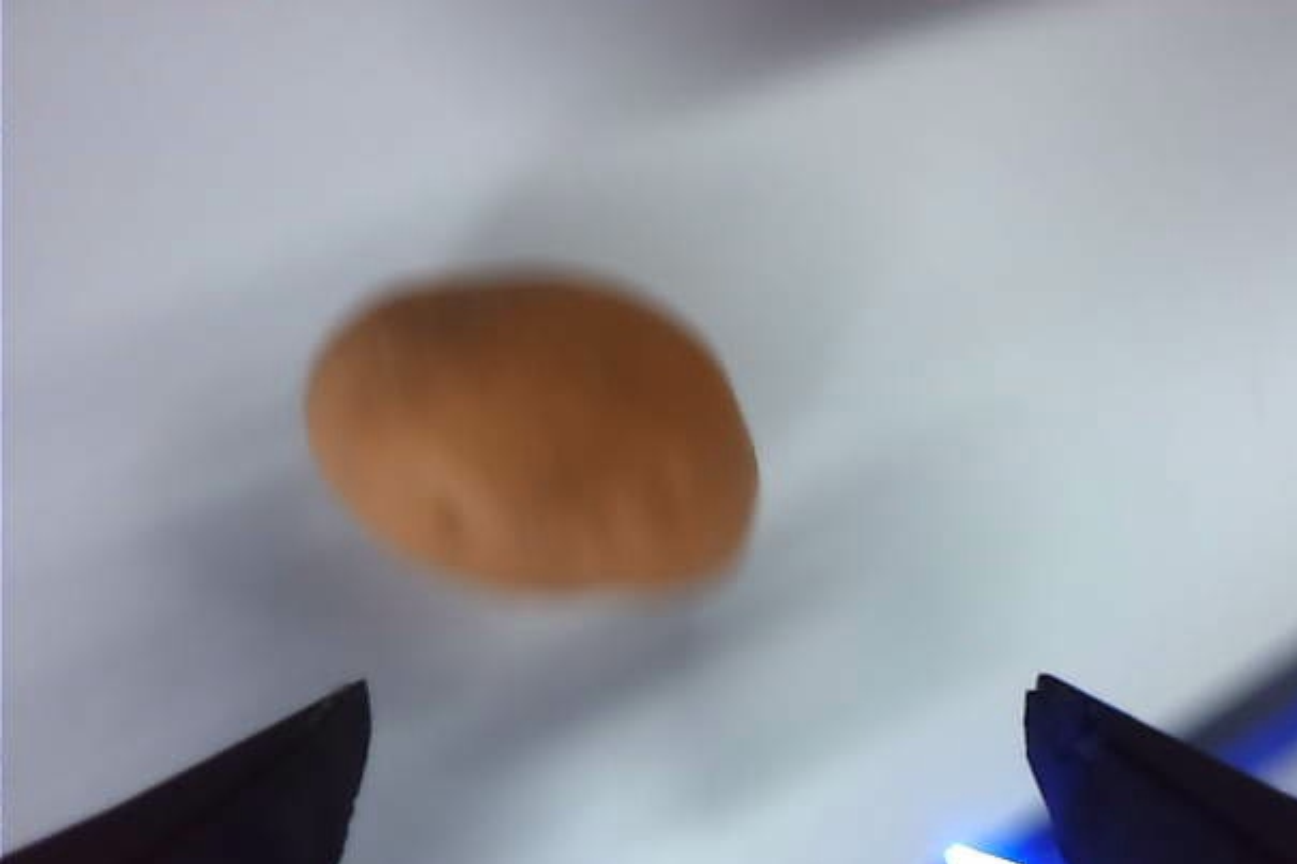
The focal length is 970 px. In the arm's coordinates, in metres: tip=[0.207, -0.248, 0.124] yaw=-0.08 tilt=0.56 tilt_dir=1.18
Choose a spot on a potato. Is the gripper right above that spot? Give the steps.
Potato: at (532, 432)
Where the gripper would land: (623, 703)
Gap right in the image ≈ -0.024 m
Gap up in the image ≈ 0.047 m
Image right, in the arm's axes = (cos(yaw), sin(yaw)) = (cos(-0.08), sin(-0.08)) = (0.997, -0.080)
Image up, in the arm's axes = (-sin(yaw), cos(yaw)) = (0.080, 0.997)
Move = gap right * image right + gap up * image up = -0.024 * (0.997, -0.080) + 0.047 * (0.080, 0.997) = (-0.020, 0.049) m
Goal = tip + move = (0.207, -0.248) + (-0.020, 0.049) = (0.187, -0.199) m
Length of the move = sqrt((-0.020)^2 + 0.049^2) = 0.053 m
Lined up (within 0.02 m)? 0.053 >= 0.02, so no
